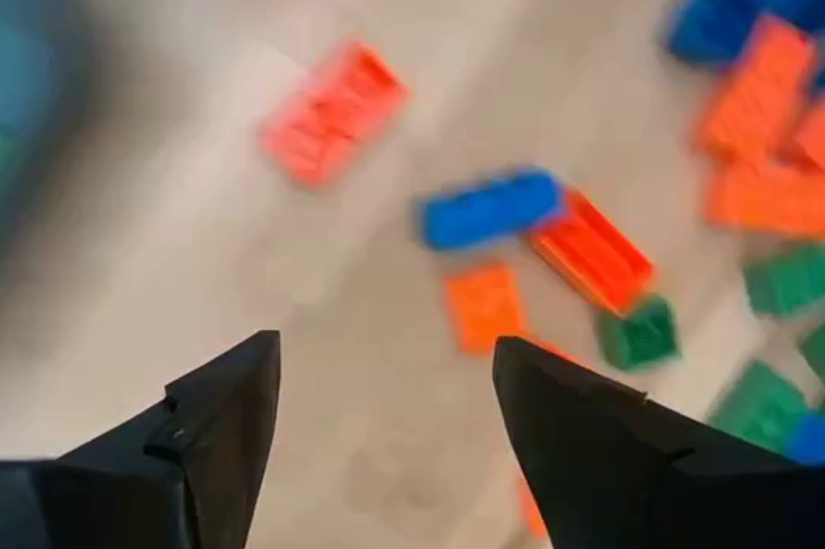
Along the gripper's axis, how far is the small orange block @ x=482, y=296 ahead of the jaws? Give it in inches. 5.5 inches
lateral offset of the small orange block @ x=482, y=296 from the gripper fingers? Give it in inches. 2.3 inches to the right
Which side of the fingers is the small green block @ x=796, y=279 on, and how far over? Give it in inches. 9.4 inches to the right
Along the gripper's pointing direction, how far is the fingertip plane from the small green block @ x=796, y=279? Give it in inches. 6.5 inches
